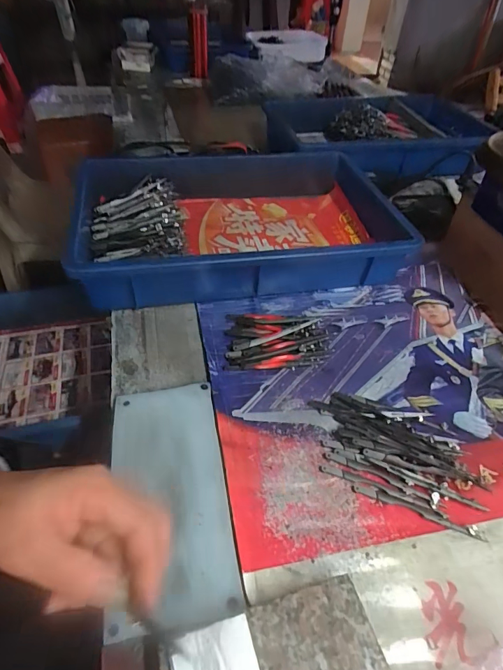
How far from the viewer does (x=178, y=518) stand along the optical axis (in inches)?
12.37

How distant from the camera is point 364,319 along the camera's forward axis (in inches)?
19.92

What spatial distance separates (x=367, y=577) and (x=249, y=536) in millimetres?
92

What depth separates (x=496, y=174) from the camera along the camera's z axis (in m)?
0.46

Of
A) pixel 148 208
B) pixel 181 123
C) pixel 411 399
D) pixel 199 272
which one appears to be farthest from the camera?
pixel 181 123

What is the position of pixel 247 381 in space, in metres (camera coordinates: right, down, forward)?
(-0.004, 0.049, 0.424)

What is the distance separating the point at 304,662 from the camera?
24.4 centimetres

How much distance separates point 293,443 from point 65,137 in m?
1.32

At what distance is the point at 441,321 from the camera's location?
1.663 feet

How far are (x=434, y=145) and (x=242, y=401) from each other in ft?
2.02

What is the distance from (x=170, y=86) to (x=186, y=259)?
47.60 inches

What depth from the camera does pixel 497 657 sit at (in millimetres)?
239

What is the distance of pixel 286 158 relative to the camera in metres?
0.69

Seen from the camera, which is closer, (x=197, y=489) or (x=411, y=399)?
(x=197, y=489)

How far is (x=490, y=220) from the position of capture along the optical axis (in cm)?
50.9

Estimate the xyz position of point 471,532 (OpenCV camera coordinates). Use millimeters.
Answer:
(181, 162, 328)

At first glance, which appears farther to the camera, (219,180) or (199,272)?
(219,180)

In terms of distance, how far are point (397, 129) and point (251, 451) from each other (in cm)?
75.9

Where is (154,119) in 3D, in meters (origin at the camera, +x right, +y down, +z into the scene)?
(-0.252, -0.562, 1.040)

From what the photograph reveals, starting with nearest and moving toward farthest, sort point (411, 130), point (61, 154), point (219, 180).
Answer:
point (219, 180) → point (411, 130) → point (61, 154)

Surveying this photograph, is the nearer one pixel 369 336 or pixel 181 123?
pixel 369 336

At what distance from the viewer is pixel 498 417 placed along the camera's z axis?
41.0cm

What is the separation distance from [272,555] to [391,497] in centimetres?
11.5
